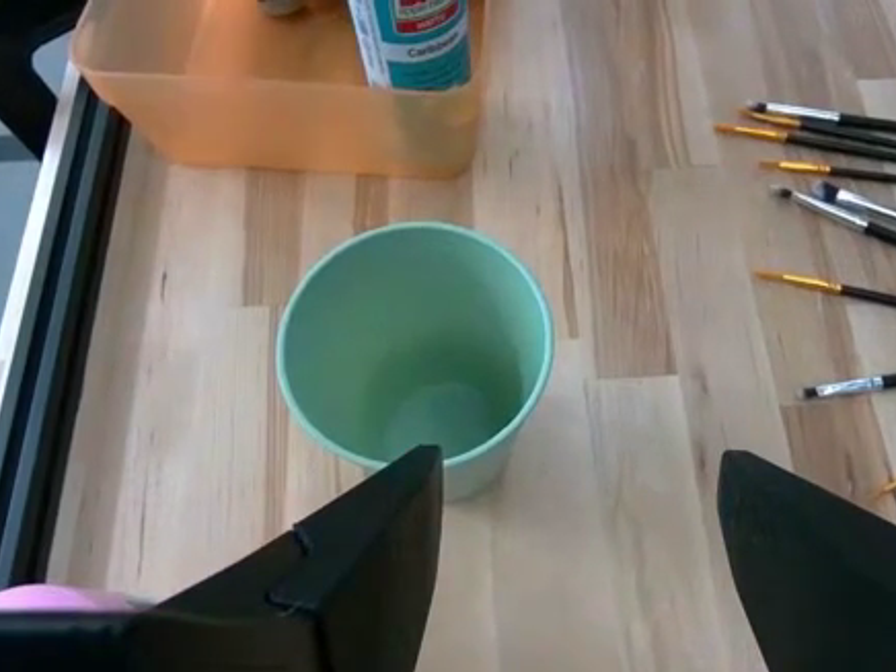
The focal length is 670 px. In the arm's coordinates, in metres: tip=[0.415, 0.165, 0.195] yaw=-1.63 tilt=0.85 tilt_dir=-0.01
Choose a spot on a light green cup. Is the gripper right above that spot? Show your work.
Light green cup: pixel (418, 319)
Where the gripper would land: (574, 635)
Gap right in the picture ≈ -0.057 m
Gap up in the picture ≈ 0.102 m
Picture right, in the arm's axes = (cos(yaw), sin(yaw)) = (cos(-1.63), sin(-1.63)) = (-0.059, -0.998)
Picture up, in the arm's axes = (-sin(yaw), cos(yaw)) = (0.998, -0.059)
Move = gap right × picture right + gap up × picture up = -0.057 × (-0.059, -0.998) + 0.102 × (0.998, -0.059) = (0.105, 0.051) m
Target = tip + move = (0.415, 0.165) + (0.105, 0.051) = (0.520, 0.216) m
Distance to move = √(0.105² + 0.051²) = 0.117 m
Lined up (within 0.02 m)? 0.117 ≥ 0.02, so no
